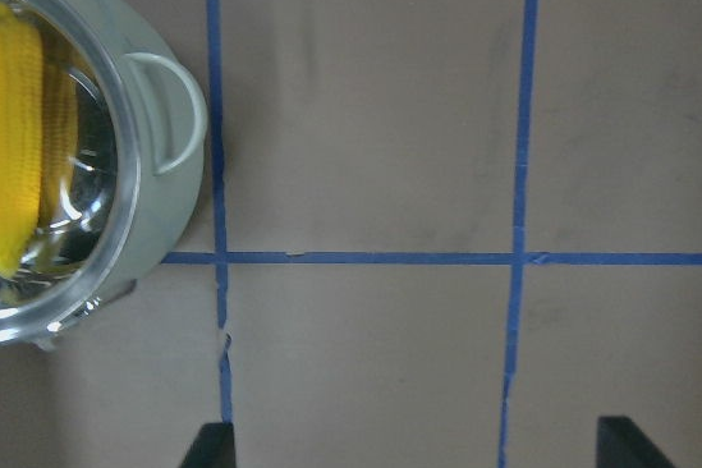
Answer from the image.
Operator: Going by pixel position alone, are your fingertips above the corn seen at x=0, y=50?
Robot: No
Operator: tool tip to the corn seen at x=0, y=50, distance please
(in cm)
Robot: Approx. 36.5 cm
